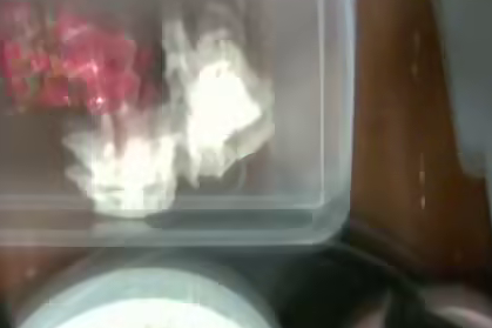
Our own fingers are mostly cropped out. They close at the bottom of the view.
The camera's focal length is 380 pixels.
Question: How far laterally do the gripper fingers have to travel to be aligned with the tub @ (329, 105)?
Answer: Relative to the jaws, the side-to-side position of the tub @ (329, 105) is 9.2 cm to the right.

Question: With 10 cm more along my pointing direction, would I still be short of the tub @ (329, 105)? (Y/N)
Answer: Y

